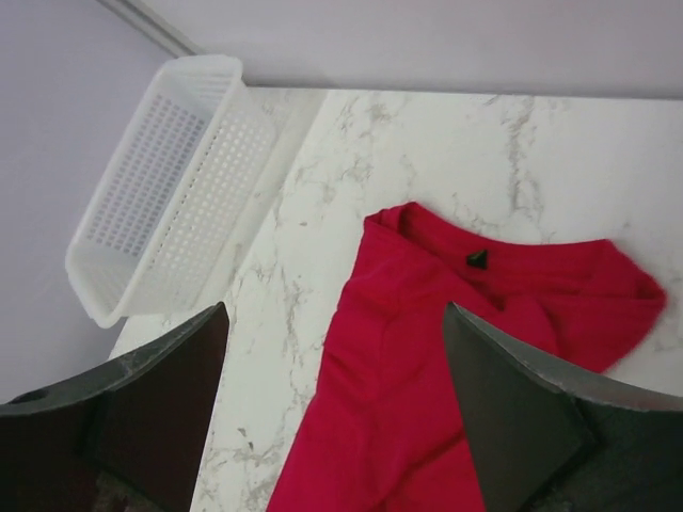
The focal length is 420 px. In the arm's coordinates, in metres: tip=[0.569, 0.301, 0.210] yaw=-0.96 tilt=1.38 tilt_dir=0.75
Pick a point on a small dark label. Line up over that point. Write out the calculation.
Small dark label: pixel (477, 260)
Going straight down, the gripper lands at: (497, 386)
Offset right in the picture ≈ 0.003 m
Offset up in the picture ≈ 0.090 m
Picture right, in the arm's axes = (cos(yaw), sin(yaw)) = (cos(-0.96), sin(-0.96)) = (0.574, -0.819)
Picture up, in the arm's axes = (-sin(yaw), cos(yaw)) = (0.819, 0.574)
Move = offset right · picture right + offset up · picture up = 0.003 · (0.574, -0.819) + 0.090 · (0.819, 0.574) = (0.075, 0.049) m
Goal = tip + move = (0.569, 0.301) + (0.075, 0.049) = (0.644, 0.350) m
Distance to move = √(0.075² + 0.049²) = 0.090 m
Already lined up (within 0.02 m)? 0.090 ≥ 0.02, so no
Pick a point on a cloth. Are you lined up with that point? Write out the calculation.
Cloth: pixel (380, 445)
Going straight down, the gripper lands at: (497, 386)
Offset right in the picture ≈ -0.097 m
Offset up in the picture ≈ -0.034 m
Picture right, in the arm's axes = (cos(yaw), sin(yaw)) = (cos(-0.96), sin(-0.96)) = (0.574, -0.819)
Picture up, in the arm's axes = (-sin(yaw), cos(yaw)) = (0.819, 0.574)
Move = offset right · picture right + offset up · picture up = -0.097 · (0.574, -0.819) + (-0.034) · (0.819, 0.574) = (-0.084, 0.060) m
Goal = tip + move = (0.569, 0.301) + (-0.084, 0.060) = (0.485, 0.361) m
Distance to move = √((-0.084)² + 0.060²) = 0.103 m
Lined up (within 0.02 m)? 0.103 ≥ 0.02, so no
